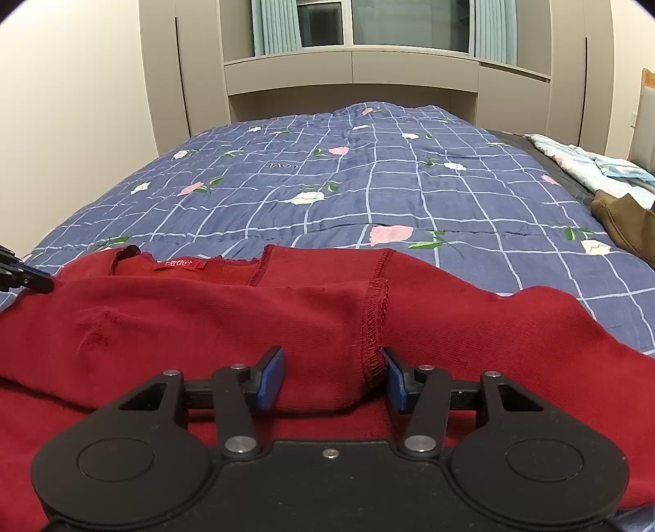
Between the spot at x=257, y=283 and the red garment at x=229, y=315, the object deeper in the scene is the spot at x=257, y=283.
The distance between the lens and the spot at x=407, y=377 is 0.10 meters.
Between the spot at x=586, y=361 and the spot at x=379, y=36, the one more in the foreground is the spot at x=586, y=361.
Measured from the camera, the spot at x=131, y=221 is 0.38 meters away.
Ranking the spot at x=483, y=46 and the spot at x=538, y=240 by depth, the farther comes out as the spot at x=483, y=46.
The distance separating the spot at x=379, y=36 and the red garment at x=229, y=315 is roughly 2.34 meters.
